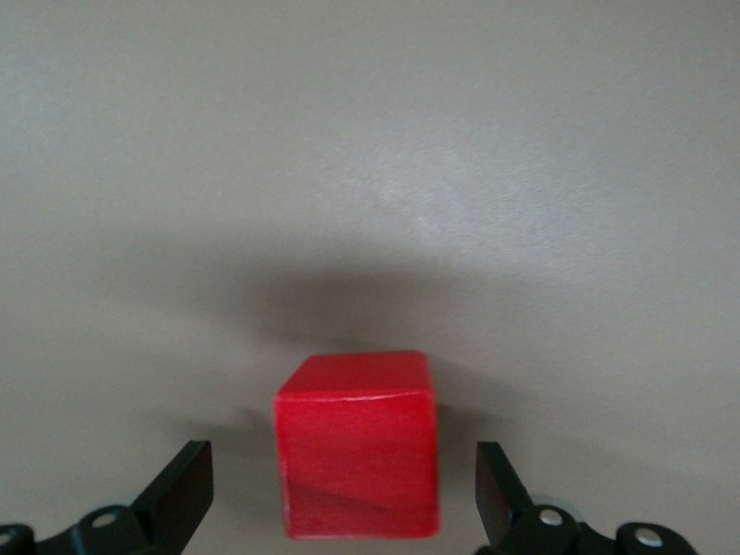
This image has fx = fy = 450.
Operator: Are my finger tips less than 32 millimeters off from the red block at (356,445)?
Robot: no
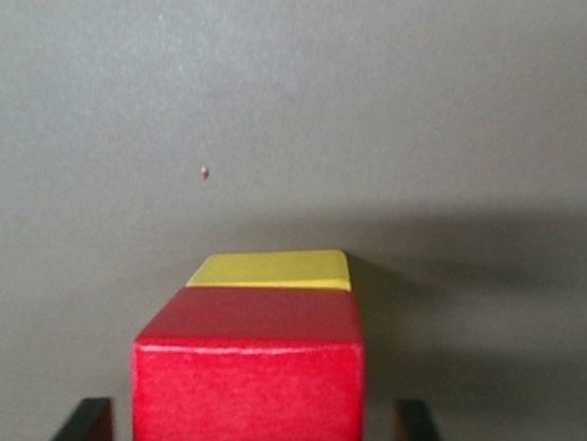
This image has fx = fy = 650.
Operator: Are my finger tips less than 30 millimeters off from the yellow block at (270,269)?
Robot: no
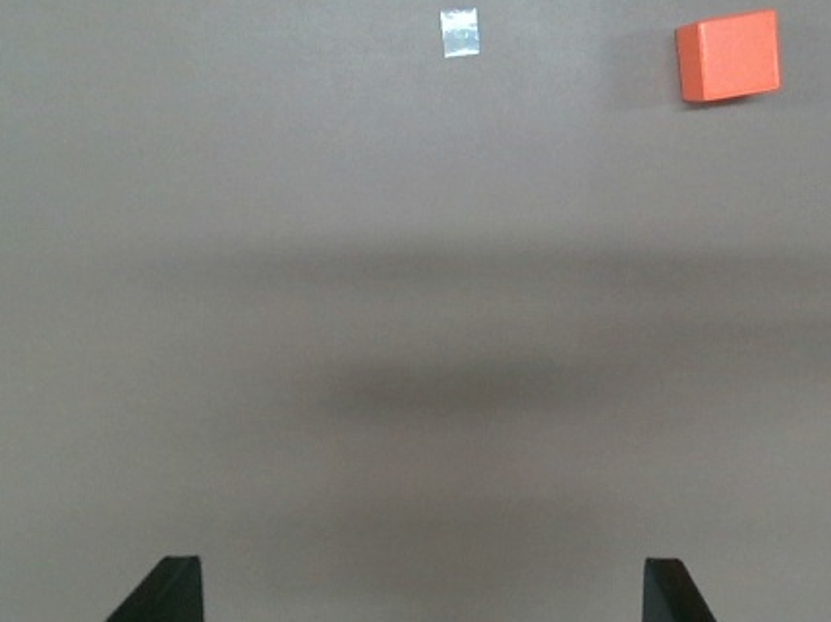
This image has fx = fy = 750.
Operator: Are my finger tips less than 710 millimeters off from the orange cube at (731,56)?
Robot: yes
